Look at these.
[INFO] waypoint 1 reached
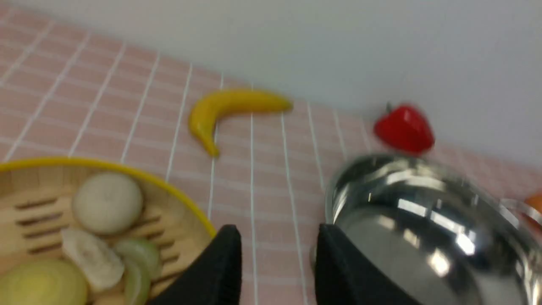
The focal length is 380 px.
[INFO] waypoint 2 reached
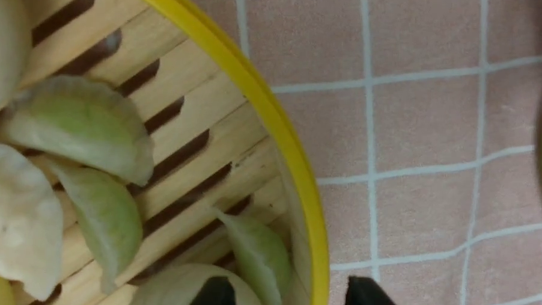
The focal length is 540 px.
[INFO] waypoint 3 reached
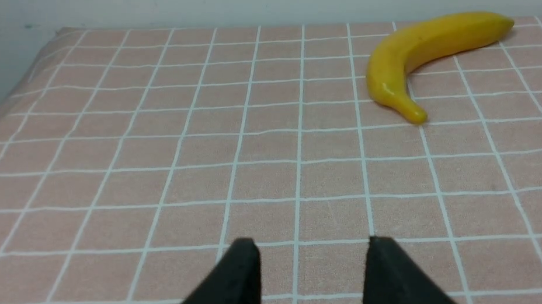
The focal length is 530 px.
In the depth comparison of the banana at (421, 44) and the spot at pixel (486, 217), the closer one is the spot at pixel (486, 217).
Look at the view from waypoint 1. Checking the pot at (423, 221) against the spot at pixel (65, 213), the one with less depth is the spot at pixel (65, 213).
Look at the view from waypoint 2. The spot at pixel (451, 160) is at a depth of 9.1 in.
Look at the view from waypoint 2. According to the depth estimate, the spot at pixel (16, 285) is 6.9 in from the camera.
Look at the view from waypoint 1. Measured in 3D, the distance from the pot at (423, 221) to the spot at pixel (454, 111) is 9.6 in.
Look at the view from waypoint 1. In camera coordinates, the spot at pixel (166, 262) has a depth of 12.1 in.
